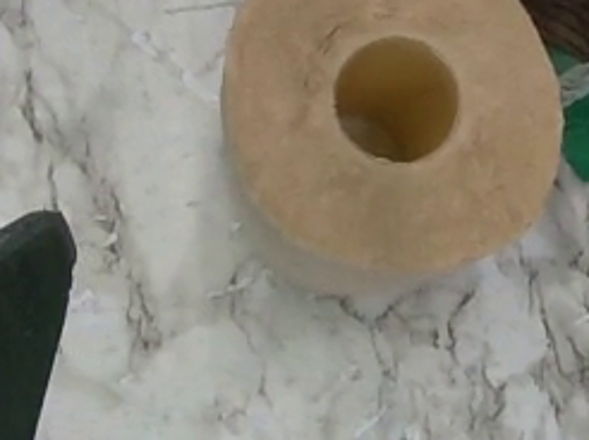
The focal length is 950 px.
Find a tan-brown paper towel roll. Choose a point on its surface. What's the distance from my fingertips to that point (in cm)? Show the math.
Where the fingertips would meet: pixel (349, 225), depth ~ 14.9 cm
Tan-brown paper towel roll: pixel (391, 87), depth ~ 31.9 cm
Ahead = object depth - fingertip depth = 31.9 - 14.9 = 17.0 cm
Right of the fingertips ~ 0.6 cm
Down from the fingertips ~ -2.6 cm
Straight-line distance = sqrt(ahead**2 + right**2 + down**2) = sqrt(17.0**2 + 0.6**2 + (-2.6)**2) = 17.2 cm
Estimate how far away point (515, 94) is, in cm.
30.3
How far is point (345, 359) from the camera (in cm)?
37.8
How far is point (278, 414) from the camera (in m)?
0.37
